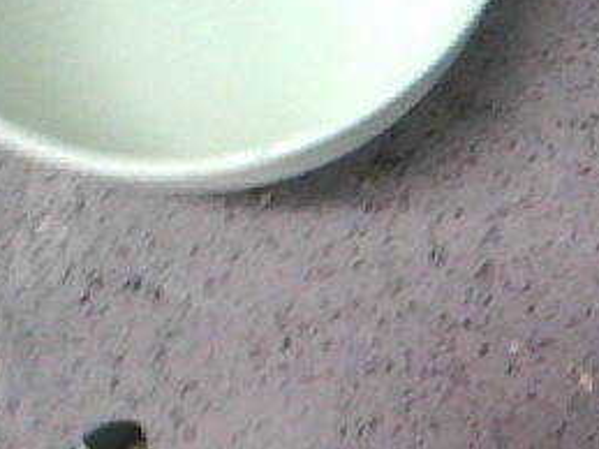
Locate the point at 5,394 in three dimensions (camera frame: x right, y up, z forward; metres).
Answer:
(-0.064, -0.037, 0.266)

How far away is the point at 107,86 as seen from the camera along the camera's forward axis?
28.0cm

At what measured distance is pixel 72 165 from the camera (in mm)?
220

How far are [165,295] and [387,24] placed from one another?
8.4 cm

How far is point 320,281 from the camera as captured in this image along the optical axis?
262mm

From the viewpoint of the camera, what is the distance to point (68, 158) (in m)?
0.220

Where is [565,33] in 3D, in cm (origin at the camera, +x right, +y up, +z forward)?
(6.5, 4.7, 27.2)

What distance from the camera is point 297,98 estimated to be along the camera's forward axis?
0.906 ft

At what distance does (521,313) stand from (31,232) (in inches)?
4.57

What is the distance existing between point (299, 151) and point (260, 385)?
66mm

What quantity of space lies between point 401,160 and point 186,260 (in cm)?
5.5

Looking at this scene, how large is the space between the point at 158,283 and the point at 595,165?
105 mm

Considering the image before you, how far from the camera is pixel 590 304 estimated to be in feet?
0.814

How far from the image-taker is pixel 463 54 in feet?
0.904

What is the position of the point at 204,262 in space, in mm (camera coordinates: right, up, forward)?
(-21, -9, 269)

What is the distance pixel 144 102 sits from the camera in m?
0.278

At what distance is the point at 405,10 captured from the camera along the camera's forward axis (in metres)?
0.278

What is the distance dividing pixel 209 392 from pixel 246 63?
0.081 meters
